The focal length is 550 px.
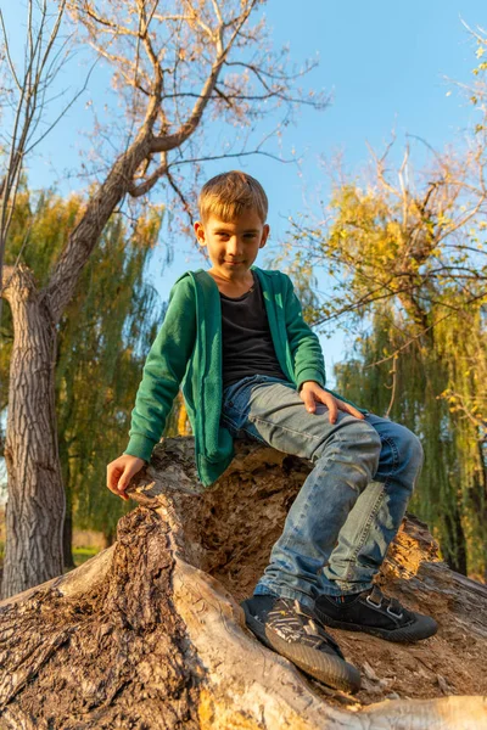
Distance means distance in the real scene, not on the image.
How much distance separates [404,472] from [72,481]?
286 inches

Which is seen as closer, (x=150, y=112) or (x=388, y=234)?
(x=150, y=112)

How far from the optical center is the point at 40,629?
1.61 metres

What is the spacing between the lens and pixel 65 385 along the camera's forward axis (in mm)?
8305

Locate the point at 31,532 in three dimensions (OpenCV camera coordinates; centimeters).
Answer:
(-170, 134, 441)

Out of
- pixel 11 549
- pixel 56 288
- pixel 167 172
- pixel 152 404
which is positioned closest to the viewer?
pixel 152 404

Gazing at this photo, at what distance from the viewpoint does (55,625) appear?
5.30ft

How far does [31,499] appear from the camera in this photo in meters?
4.44

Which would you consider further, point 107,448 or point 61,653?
point 107,448

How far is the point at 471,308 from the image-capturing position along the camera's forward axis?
7.13 m

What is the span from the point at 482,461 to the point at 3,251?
6.91 m

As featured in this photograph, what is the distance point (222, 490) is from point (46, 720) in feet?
2.78

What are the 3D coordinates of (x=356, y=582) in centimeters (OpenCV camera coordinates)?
(35, 68, 174)

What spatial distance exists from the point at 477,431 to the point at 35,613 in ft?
23.0

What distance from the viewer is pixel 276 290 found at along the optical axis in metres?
2.08

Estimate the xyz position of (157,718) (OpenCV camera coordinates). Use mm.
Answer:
(-189, 777, 1212)

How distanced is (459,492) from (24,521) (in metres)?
5.96

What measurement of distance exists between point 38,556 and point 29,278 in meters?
2.46

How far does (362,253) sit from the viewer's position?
5363mm

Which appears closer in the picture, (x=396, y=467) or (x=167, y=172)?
(x=396, y=467)

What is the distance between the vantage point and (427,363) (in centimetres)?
800

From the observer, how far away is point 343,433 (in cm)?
155

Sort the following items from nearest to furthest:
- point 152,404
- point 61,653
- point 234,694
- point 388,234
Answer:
point 234,694
point 61,653
point 152,404
point 388,234
